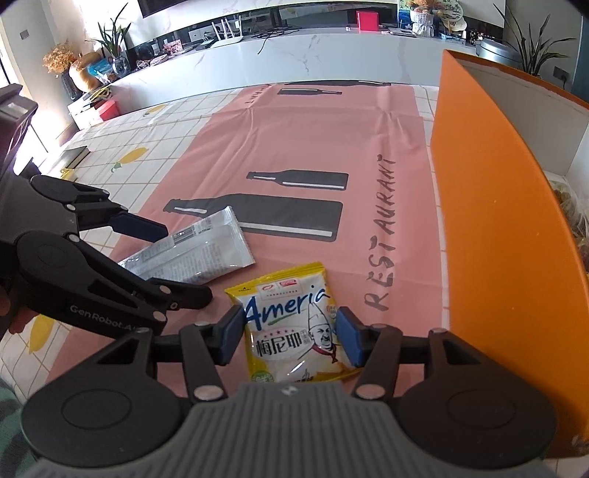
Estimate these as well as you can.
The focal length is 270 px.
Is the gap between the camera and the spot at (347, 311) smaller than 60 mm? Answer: Nope
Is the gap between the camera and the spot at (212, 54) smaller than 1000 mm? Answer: Nope
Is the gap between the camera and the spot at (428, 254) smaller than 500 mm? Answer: Yep
